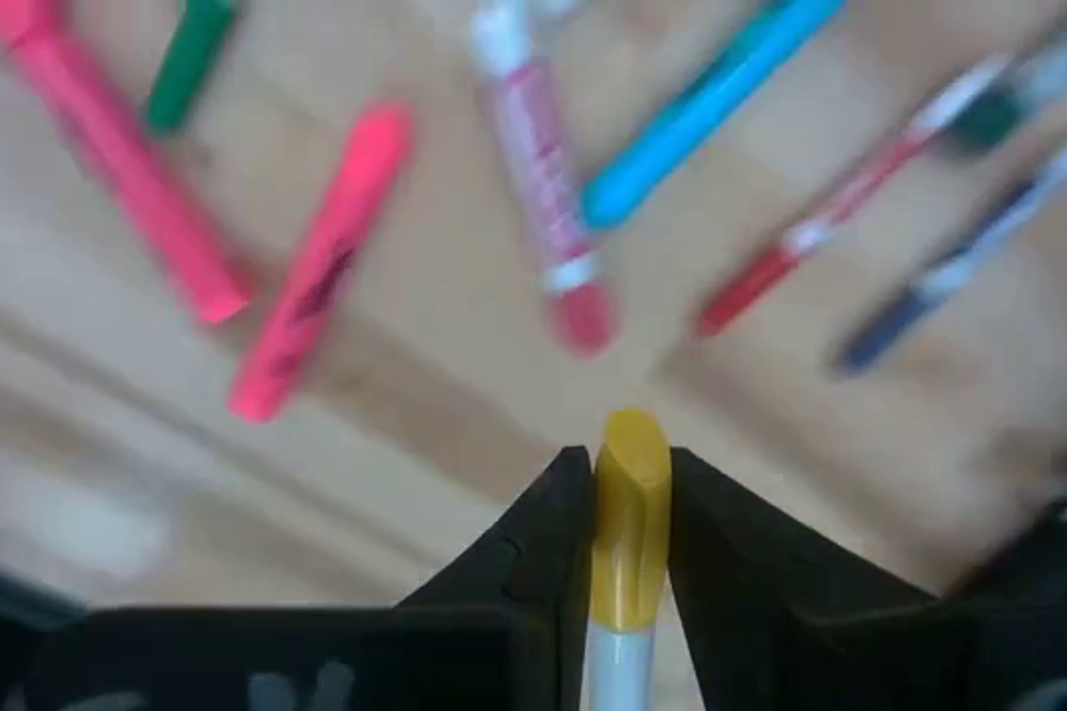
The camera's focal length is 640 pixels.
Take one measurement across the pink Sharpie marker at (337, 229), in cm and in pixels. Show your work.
Physical size ≈ 12.3 cm
Edge pixels: (246, 417), (398, 105)
Size in the image = √((398 - 246)² + (417 - 105)²) = 347 px
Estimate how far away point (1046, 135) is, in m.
0.232
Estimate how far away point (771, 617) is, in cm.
6.2
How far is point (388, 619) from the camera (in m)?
0.036
